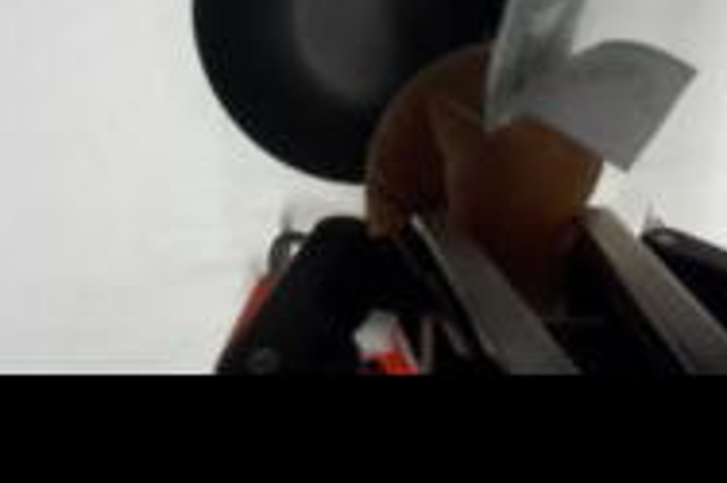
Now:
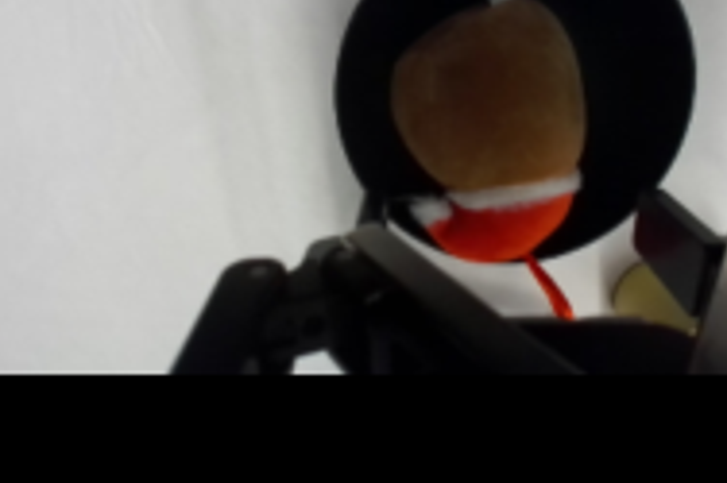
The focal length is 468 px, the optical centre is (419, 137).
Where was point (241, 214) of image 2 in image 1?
[125, 118]
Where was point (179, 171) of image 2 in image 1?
[67, 69]
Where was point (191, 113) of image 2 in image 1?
[80, 14]
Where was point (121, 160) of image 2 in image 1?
[10, 50]
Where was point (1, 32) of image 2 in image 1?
out of view
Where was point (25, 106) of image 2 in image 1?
out of view
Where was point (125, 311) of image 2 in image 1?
[9, 197]
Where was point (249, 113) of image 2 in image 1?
[137, 21]
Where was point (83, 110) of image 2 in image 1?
out of view
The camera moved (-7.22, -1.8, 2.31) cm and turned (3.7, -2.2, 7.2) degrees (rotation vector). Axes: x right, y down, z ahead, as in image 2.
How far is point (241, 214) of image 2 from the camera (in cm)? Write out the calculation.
Same point in image 1: (125, 118)
Lens distortion: small
Corrected for the turn = (125, 118) rotated by (-3.7, 2.2, -7.2) degrees = (151, 183)
Disparity in x = 151 - 241 = -90 px
Pixels from centre = 151 - 419 = -268 px
Depth = (focal length * move right - pixels from centre * move ahead) / disparity = (468 * (-7.22) - (-268) * 2.31) / (-90) = (-3378.96 - (-619.08)) / (-90) = -2759.88 / (-90) = 30.7 cm
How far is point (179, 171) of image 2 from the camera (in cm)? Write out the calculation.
Same point in image 1: (67, 69)
Lens distortion: small
Corrected for the turn = (67, 69) rotated by (-3.7, 2.2, -7.2) degrees = (92, 143)
Disparity in x = 92 - 179 = -87 px
Pixels from centre = 92 - 419 = -327 px
Depth = (focal length * move right - pixels from centre * move ahead) / disparity = (468 * (-7.22) - (-327) * 2.31) / (-87) = (-3378.96 - (-755.37)) / (-87) = -2623.59 / (-87) = 30.2 cm
